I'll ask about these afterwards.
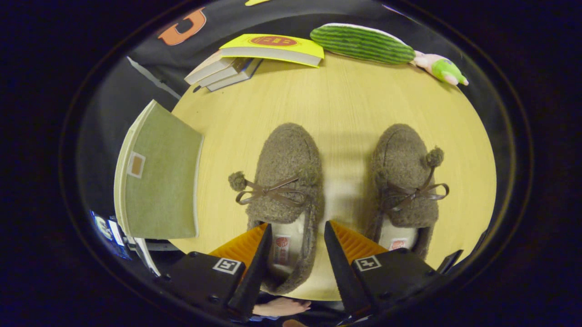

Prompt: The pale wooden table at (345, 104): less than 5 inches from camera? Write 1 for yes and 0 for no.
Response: 0

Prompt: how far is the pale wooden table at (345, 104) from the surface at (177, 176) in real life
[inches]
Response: about 14.3 inches

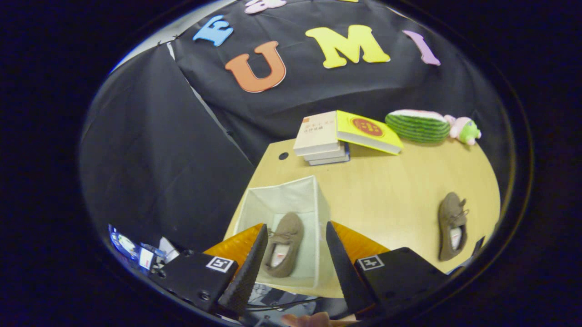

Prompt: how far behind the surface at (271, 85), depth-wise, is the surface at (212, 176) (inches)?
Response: about 11.0 inches

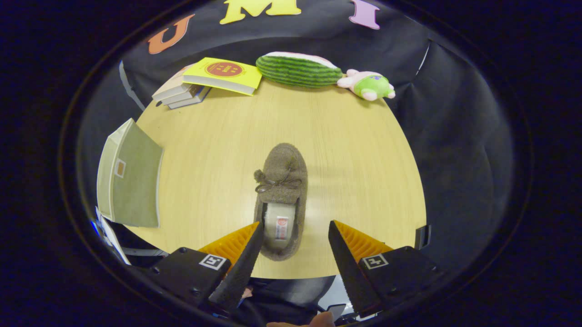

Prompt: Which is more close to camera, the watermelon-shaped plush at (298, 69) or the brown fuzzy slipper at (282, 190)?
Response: the brown fuzzy slipper

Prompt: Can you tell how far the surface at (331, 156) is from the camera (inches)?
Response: about 13.2 inches

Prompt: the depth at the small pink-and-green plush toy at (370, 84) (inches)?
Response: about 13.5 inches

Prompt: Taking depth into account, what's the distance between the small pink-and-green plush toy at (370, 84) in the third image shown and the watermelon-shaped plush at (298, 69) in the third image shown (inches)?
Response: about 8.8 inches

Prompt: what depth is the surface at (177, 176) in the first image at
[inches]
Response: about 9.0 inches

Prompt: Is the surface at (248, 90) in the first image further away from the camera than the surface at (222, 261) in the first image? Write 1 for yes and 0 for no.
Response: 1

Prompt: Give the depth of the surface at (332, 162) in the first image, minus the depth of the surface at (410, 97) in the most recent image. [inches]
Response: -13.3 inches

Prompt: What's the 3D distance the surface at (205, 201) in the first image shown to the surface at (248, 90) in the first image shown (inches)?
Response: about 13.2 inches

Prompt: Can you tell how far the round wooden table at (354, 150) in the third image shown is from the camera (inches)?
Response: about 13.6 inches

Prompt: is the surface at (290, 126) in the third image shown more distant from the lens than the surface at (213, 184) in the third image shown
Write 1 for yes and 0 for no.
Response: 1

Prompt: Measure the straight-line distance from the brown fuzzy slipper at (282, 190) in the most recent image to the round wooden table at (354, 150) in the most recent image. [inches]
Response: about 8.8 inches

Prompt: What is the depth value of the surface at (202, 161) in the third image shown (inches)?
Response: about 12.8 inches

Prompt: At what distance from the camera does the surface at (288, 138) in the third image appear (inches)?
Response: about 14.0 inches

